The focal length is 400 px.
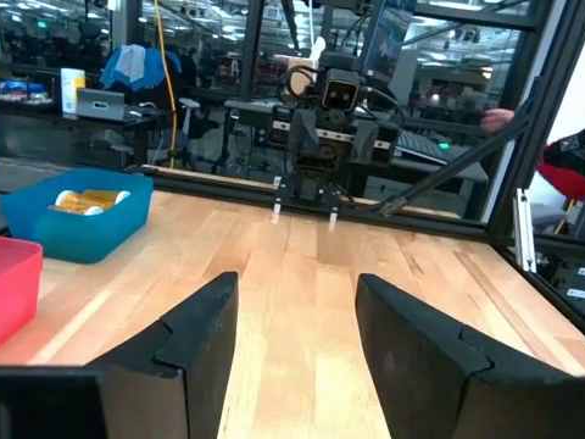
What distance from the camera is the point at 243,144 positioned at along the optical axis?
110.81 inches

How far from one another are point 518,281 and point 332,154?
37.0 centimetres

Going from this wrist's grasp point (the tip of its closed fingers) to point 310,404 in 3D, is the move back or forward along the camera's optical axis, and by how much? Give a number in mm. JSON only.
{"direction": "forward", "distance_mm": 217}

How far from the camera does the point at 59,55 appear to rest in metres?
3.05

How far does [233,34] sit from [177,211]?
8.862 ft

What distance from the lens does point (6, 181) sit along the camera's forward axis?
9.119 feet

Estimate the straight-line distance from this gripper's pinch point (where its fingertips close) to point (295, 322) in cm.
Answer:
33.8

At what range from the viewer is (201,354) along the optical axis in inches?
2.55

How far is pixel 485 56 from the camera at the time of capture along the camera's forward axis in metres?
2.94

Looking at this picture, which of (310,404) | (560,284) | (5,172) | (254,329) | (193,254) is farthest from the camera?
(5,172)

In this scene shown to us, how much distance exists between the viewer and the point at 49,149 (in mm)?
3085

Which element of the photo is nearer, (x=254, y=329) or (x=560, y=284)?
(x=254, y=329)

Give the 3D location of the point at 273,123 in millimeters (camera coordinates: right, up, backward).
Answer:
(-28, 137, -567)

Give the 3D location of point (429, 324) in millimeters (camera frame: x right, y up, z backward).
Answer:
(25, -20, -75)

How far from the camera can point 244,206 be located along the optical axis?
78.3 centimetres

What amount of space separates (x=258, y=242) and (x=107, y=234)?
0.770 ft

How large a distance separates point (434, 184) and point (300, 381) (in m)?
0.56

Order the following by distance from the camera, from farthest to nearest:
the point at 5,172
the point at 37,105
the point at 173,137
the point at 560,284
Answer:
the point at 5,172
the point at 173,137
the point at 37,105
the point at 560,284

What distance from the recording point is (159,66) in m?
2.54

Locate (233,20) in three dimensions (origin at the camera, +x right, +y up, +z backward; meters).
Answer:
(-0.452, 1.512, -2.976)

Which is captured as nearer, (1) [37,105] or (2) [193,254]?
(2) [193,254]

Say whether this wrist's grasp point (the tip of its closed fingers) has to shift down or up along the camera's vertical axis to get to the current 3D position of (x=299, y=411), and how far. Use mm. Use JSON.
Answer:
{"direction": "down", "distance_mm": 134}

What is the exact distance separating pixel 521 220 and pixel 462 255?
11.8 cm

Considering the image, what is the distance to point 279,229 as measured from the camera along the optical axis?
2.280 feet

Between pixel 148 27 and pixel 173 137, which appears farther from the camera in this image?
pixel 148 27

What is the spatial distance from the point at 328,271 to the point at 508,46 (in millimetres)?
3075

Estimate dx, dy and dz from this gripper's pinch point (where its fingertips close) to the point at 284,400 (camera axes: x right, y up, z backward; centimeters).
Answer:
(-0.9, -12.9, -21.4)
